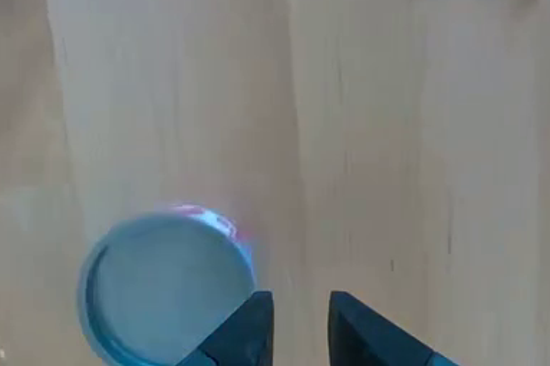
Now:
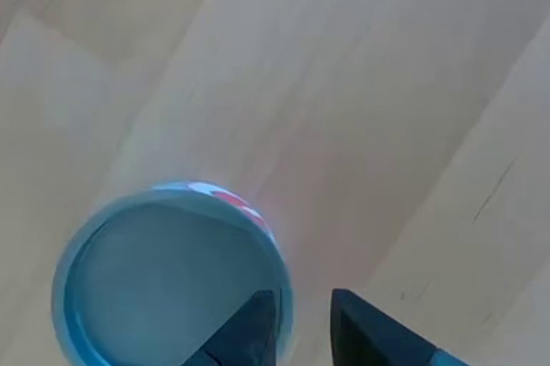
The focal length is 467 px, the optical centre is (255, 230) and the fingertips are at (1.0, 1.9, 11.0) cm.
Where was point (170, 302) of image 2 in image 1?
[177, 304]
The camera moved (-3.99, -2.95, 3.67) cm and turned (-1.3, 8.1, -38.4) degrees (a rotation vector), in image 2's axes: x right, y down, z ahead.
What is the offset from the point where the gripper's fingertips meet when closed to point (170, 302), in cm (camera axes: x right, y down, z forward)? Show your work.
Match in image 1: (177, 304)
Lens distortion: small
Corrected for the turn = (177, 304) rotated by (1.3, -8.1, 38.4) degrees = (85, 208)
Shift in y = 208 - 302 = -94 px
Pixels from centre = 208 - 230 = -22 px
Depth = (focal length * move down - pixels from centre * move ahead) / shift = (467 * (-2.95) - (-22) * 3.67) / (-94) = (-1377.65 - (-80.74)) / (-94) = -1296.91 / (-94) = 13.8 cm
Right of the camera = (x - centre x) * depth / focal length = (170 - 255) * 13.8 / 467 = -2.5 cm
Down from the camera = (y - centre y) * depth / focal length = (302 - 230) * 13.8 / 467 = 2.1 cm
From the fingertips = (right, down, depth) - fingertips = (-2.5, 2.1, 13.8) - (1.0, 1.9, 11.0) = (-3.5, 0.2, 2.8) cm
If I closed now, would that point be between the fingertips? no
